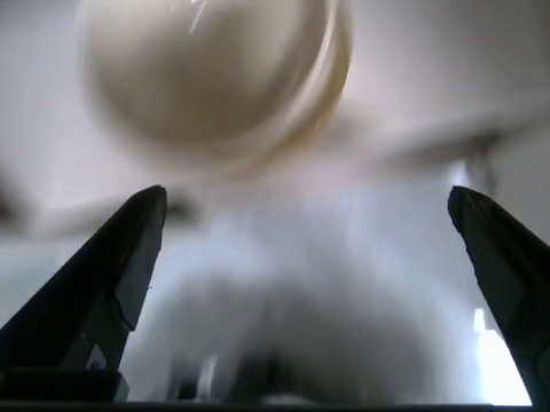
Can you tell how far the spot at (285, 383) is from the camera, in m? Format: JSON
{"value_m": 0.668}
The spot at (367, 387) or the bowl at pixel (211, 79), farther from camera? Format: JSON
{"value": "spot at (367, 387)"}
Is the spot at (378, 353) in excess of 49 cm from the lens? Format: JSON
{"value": true}
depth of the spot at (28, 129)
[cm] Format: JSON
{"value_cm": 30.0}
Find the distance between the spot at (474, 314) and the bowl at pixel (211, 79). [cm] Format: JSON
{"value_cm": 56.4}
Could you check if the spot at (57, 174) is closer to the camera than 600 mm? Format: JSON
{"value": true}
